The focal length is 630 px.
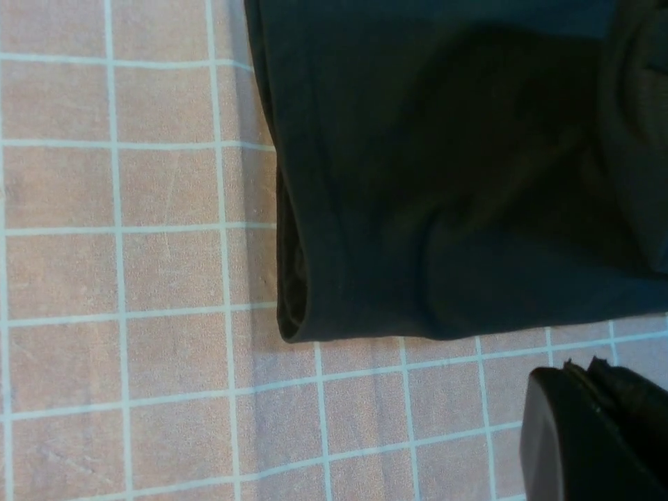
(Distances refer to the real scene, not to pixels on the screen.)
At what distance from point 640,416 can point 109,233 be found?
247mm

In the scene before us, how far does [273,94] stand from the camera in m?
0.31

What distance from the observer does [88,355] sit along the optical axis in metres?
0.28

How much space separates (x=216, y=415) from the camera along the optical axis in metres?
0.30

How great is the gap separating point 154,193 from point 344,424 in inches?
5.84

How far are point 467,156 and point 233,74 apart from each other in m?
0.13

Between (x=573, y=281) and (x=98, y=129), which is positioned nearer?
(x=98, y=129)

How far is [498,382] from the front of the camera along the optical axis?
0.35m

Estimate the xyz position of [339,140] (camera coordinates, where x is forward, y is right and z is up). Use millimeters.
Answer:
(318, 3, 56)

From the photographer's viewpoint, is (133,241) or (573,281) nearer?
(133,241)

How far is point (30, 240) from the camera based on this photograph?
10.98 inches

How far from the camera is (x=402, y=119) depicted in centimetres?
32.9

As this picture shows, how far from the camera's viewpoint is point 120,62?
0.30 m

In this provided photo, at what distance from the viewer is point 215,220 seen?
0.988 ft

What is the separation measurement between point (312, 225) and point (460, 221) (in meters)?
0.08

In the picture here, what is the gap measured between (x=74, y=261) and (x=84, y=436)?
0.08 meters

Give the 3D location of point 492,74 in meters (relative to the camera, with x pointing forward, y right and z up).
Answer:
(0.349, 0.088, 0.098)

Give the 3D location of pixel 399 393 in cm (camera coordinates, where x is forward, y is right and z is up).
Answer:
(33.2, 3.4, -7.6)

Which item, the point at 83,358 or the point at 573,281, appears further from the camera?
the point at 573,281

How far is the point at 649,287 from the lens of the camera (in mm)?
364

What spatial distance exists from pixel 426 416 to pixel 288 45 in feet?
0.68
